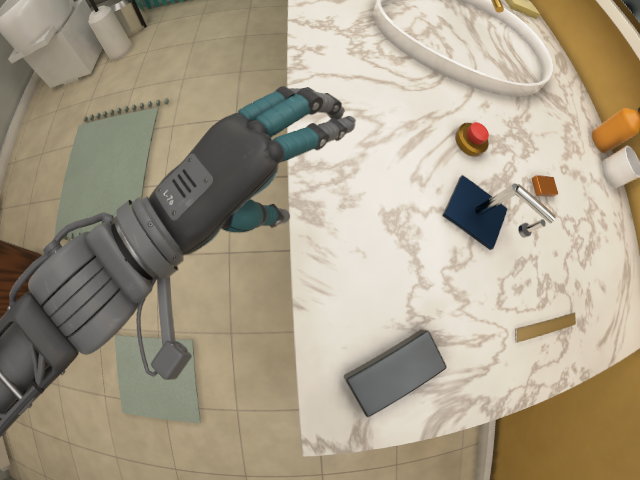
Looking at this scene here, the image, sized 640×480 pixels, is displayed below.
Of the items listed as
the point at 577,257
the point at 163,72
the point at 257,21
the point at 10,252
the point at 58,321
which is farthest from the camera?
the point at 257,21

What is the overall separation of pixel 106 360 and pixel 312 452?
4.373ft

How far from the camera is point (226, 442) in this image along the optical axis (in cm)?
111.9

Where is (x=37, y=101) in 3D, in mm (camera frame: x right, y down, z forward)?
(-2252, -1104, 1458)

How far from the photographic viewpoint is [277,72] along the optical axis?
1.560 meters

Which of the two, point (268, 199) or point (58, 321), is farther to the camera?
point (268, 199)

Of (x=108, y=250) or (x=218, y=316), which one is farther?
(x=218, y=316)

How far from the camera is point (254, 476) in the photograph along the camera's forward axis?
108.6 centimetres

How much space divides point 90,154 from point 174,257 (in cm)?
178.6

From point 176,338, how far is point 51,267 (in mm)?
1248

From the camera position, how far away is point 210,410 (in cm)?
115.0

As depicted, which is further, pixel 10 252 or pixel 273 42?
pixel 273 42

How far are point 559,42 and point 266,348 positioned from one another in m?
1.697

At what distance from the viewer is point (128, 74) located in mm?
1523

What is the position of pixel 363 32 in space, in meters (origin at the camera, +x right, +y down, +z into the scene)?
(0.098, -0.468, 0.564)

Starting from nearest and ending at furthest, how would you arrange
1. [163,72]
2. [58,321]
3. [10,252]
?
1. [58,321]
2. [10,252]
3. [163,72]

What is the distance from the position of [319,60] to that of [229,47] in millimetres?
1490

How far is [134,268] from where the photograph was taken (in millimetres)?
178

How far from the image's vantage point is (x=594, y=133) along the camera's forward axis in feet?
1.812

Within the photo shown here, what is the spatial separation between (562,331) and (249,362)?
1159 mm

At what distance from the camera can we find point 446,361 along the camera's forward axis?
421mm

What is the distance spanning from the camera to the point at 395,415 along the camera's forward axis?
39.9 cm

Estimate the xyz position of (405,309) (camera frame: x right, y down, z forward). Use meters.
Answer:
(0.130, 0.105, 0.436)
